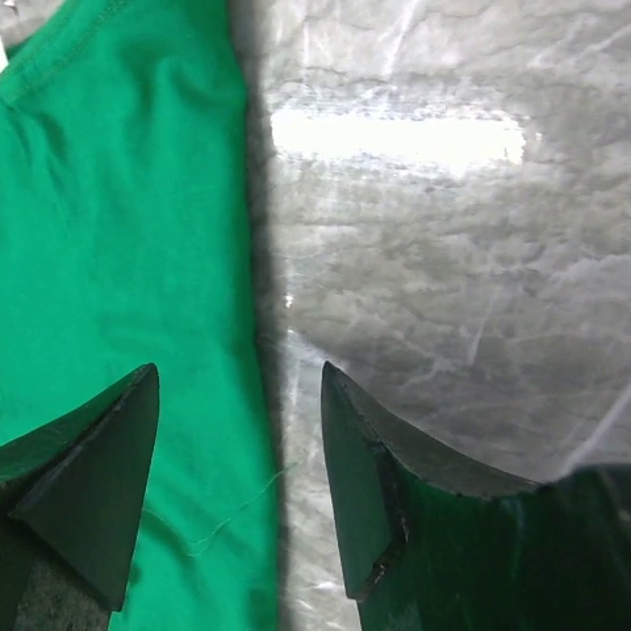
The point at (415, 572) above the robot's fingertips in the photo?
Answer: No.
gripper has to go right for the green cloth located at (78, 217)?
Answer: No.
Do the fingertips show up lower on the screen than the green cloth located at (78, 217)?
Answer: Yes.
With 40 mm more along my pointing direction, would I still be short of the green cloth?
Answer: Yes.
